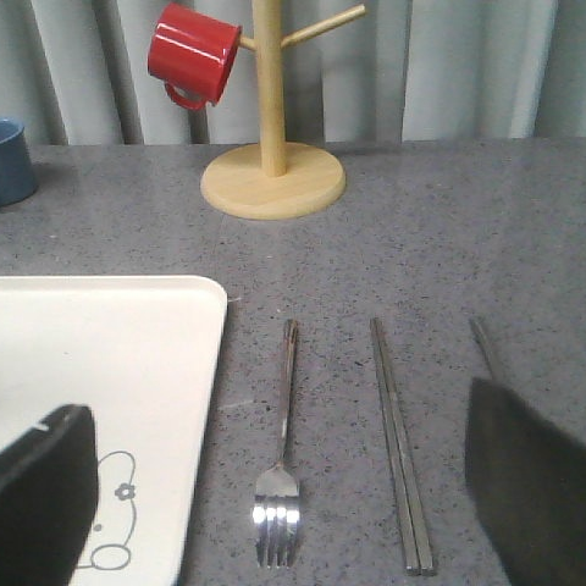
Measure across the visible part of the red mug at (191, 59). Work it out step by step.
Physical span ≈ 7.0 cm
Edge pixels: (150, 45), (229, 72)
Span in pixels = √((229 − 150)² + (72 − 45)²) = 83 px
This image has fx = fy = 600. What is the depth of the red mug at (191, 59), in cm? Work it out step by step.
Distance from the camera = focal length × physical span / span in pixels = 600 × 7.0 / 83 = 50.6 cm
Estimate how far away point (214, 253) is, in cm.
52.5
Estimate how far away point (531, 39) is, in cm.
62.1
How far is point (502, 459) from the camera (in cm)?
10.1
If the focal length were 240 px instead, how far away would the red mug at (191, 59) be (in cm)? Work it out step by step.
Distance from the camera = focal length × physical span / span in pixels = 240 × 7.0 / 83 = 20.2 cm
